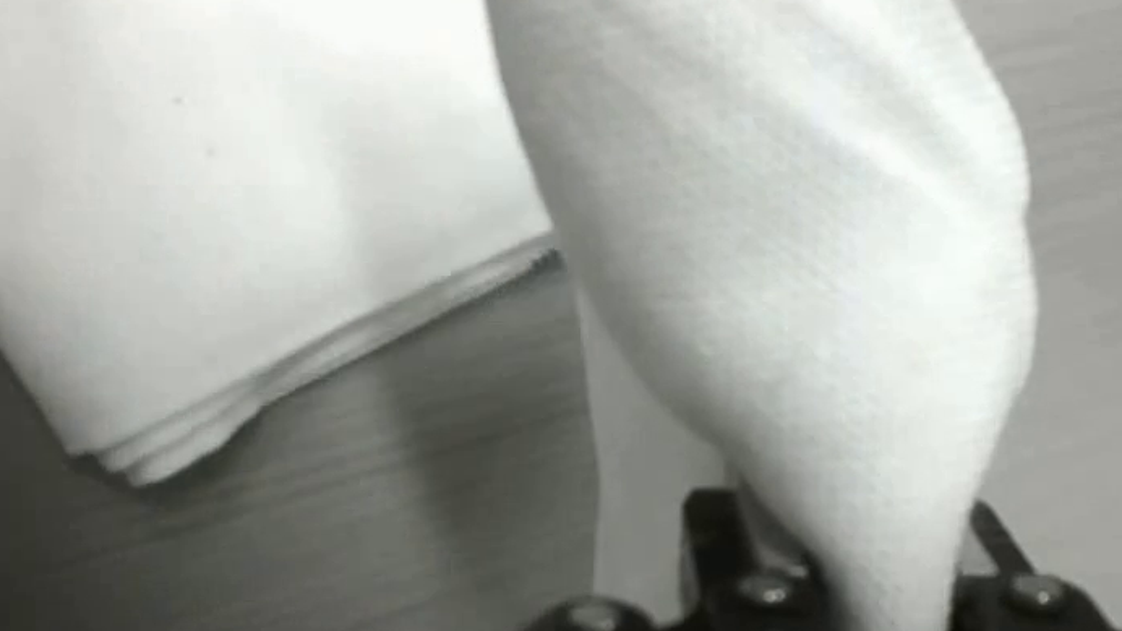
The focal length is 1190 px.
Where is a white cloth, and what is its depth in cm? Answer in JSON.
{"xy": [775, 148], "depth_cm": 13.1}
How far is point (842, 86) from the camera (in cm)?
13.1
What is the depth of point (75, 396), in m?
0.218
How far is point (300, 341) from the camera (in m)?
0.229
